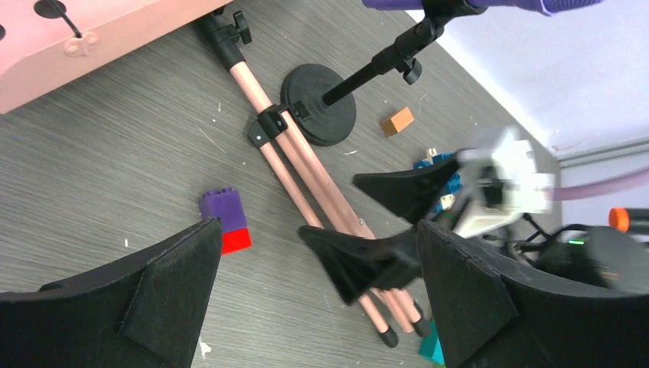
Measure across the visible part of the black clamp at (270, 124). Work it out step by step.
True size ≈ 3.1 cm
Opposite edges: (261, 111), (278, 135)
Size in pixels = √((278 - 261)² + (135 - 111)²) = 29 px
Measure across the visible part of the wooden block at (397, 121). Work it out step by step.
True size ≈ 5.4 cm
Opposite edges: (383, 131), (411, 113)
Size in pixels = √((411 - 383)² + (131 - 113)²) = 33 px
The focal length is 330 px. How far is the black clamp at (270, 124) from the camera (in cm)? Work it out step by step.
Distance from the camera = focal length × true size / size in pixels = 330 × 3.1 / 29 = 35.3 cm
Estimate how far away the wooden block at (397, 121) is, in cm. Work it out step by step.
Distance from the camera = focal length × true size / size in pixels = 330 × 5.4 / 33 = 54.0 cm
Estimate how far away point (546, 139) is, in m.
0.856
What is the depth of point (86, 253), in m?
0.273
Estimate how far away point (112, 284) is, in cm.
7.4
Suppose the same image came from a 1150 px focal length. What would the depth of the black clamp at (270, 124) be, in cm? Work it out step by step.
Distance from the camera = focal length × true size / size in pixels = 1150 × 3.1 / 29 = 122.9 cm
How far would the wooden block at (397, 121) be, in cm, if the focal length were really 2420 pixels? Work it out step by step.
Distance from the camera = focal length × true size / size in pixels = 2420 × 5.4 / 33 = 396.0 cm
